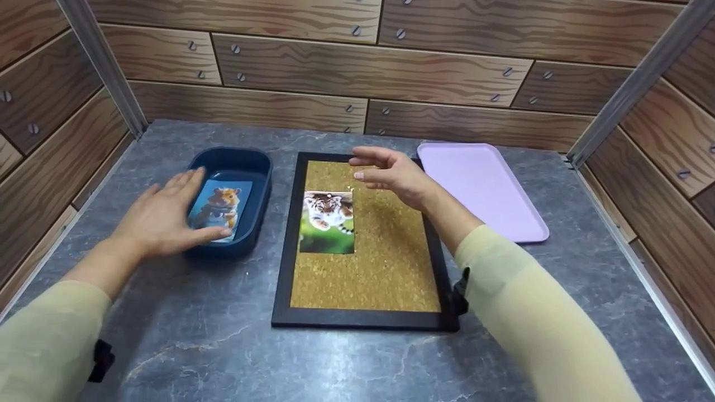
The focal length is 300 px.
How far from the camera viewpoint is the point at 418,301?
20.17 inches

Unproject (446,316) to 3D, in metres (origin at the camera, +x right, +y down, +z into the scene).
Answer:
(0.166, 0.203, 0.503)

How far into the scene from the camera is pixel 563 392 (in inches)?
11.72

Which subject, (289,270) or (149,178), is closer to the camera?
(289,270)

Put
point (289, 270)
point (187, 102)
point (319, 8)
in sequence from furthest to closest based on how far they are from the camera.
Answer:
point (187, 102) → point (319, 8) → point (289, 270)

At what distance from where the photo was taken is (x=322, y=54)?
66.8cm

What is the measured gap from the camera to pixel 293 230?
0.584m

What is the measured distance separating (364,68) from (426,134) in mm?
254

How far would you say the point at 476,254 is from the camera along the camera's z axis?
392 mm

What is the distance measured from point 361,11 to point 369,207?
0.393 meters

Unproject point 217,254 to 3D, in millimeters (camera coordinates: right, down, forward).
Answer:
(-234, 109, 551)

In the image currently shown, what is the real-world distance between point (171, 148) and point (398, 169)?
56.7cm

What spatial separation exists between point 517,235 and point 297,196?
46.2cm

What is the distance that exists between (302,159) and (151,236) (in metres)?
0.369

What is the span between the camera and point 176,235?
1.403 ft

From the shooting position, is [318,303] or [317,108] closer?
[318,303]

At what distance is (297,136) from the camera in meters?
0.793

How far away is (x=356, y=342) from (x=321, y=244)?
0.178 metres

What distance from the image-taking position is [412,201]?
486 millimetres

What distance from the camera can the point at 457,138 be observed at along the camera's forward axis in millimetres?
830

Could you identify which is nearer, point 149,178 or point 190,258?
point 190,258

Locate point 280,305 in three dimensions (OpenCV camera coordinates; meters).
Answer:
(-0.106, 0.178, 0.489)

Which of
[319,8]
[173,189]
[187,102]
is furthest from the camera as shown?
[187,102]
